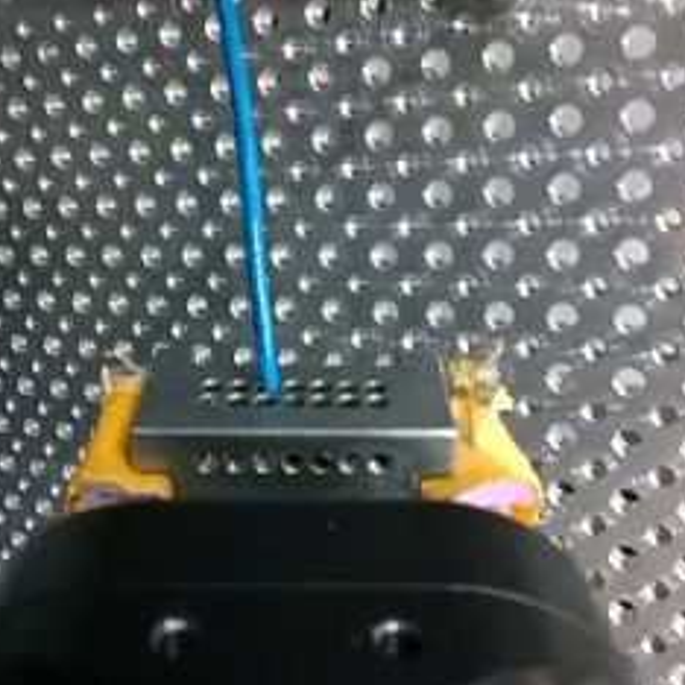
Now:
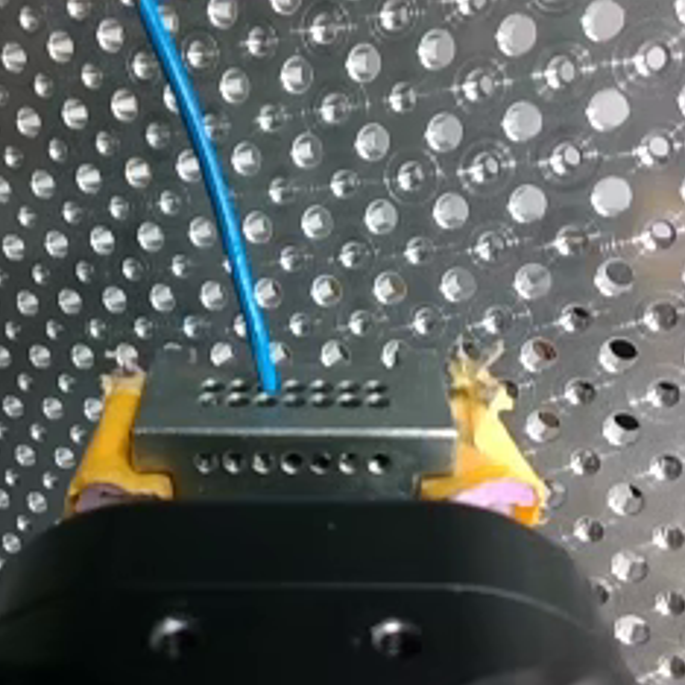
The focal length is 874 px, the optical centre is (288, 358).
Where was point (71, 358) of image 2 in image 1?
hidden
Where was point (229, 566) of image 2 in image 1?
on the gripper
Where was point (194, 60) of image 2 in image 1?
hidden
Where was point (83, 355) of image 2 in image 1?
hidden
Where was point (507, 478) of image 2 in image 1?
on the gripper
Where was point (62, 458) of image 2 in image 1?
hidden
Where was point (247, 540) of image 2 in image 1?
on the gripper
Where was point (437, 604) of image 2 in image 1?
on the gripper
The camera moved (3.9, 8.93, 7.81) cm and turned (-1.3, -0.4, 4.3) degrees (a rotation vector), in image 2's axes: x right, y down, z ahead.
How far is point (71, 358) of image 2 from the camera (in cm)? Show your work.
In image 1: hidden, so can't triangulate
Estimated depth ~ 31.5 cm
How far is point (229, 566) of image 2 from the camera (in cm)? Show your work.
In image 1: it moves with the camera, so can't triangulate
Estimated depth ~ 8.2 cm
